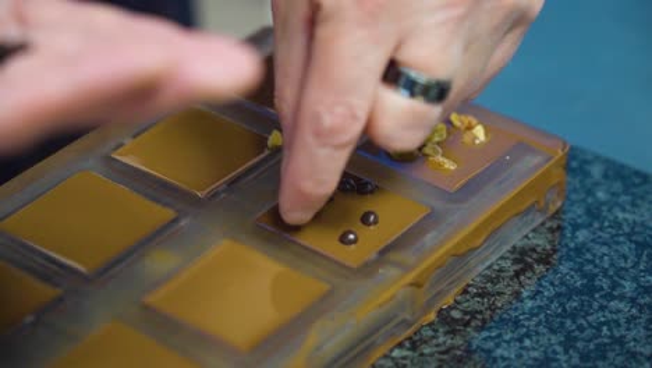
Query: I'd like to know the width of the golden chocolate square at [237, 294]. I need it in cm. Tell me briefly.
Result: 3.3 centimeters
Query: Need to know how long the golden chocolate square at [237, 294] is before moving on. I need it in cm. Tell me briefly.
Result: Looks like 5.8 centimeters.
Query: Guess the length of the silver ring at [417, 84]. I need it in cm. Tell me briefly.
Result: 2.0 centimeters.
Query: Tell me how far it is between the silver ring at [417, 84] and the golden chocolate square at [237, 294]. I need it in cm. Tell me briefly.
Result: ~8.6 centimeters
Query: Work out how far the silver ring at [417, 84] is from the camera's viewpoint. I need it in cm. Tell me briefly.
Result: It's 48.2 centimeters away.
